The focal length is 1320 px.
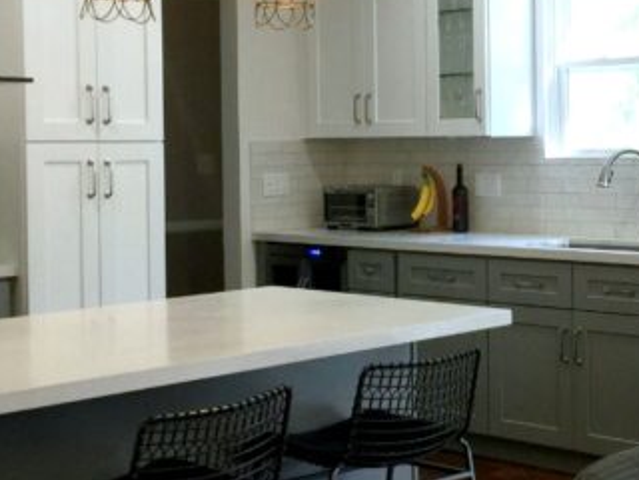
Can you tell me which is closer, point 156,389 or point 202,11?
point 156,389

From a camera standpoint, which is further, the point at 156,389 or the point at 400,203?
the point at 400,203

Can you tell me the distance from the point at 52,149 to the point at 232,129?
1.43 metres

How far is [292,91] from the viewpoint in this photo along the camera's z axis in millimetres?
6742

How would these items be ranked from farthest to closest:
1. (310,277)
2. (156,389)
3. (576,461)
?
(310,277)
(576,461)
(156,389)

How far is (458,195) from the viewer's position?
20.6 feet

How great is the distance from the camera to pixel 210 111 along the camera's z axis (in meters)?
6.55

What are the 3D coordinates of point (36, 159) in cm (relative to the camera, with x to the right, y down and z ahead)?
(-106, -31, 518)

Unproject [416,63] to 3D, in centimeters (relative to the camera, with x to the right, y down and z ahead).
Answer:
(45, -82, 609)

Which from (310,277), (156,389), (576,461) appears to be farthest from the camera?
(310,277)

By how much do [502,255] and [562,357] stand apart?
494 millimetres

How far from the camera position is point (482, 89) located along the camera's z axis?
227 inches

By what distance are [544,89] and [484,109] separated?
35 centimetres

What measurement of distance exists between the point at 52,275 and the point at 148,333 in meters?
2.15

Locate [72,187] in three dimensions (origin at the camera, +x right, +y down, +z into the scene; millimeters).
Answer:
(-945, -209, 5293)

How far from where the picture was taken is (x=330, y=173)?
22.7ft

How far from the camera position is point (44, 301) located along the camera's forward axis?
17.1 feet

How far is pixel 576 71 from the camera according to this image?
5885 mm

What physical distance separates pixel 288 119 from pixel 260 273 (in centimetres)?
80

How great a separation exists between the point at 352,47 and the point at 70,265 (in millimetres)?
1910

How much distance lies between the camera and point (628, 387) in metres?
4.96

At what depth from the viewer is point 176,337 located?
121 inches
